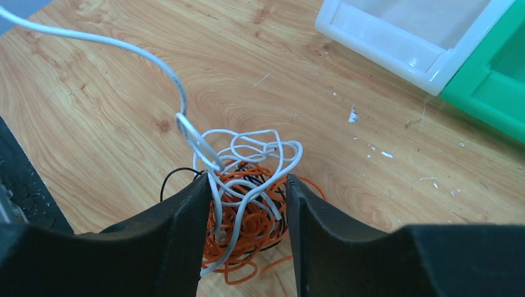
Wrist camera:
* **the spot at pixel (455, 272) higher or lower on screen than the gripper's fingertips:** lower
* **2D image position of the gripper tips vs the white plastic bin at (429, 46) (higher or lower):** lower
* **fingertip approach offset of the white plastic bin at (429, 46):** 3.8 inches
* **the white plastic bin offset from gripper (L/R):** right by 5.0 inches
